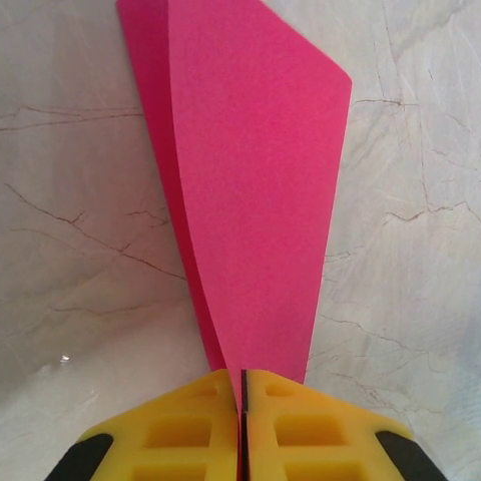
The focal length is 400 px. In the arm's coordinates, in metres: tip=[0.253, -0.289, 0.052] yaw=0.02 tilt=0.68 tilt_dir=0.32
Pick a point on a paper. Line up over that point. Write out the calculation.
Paper: at (246, 102)
Where the gripper would land: (172, 334)
Gap right in the picture ≈ 0.027 m
Gap up in the picture ≈ 0.067 m
Picture right, in the arm's axes = (cos(yaw), sin(yaw)) = (cos(0.02), sin(0.02)) = (1.000, 0.020)
Picture up, in the arm's axes = (-sin(yaw), cos(yaw)) = (-0.020, 1.000)
Move = gap right * picture right + gap up * picture up = 0.027 * (1.000, 0.020) + 0.067 * (-0.020, 1.000) = (0.026, 0.068) m
Goal = tip + move = (0.253, -0.289) + (0.026, 0.068) = (0.279, -0.221) m
Length of the move = sqrt(0.026^2 + 0.068^2) = 0.073 m
Already lined up (within 0.02 m)? 0.073 >= 0.02, so no
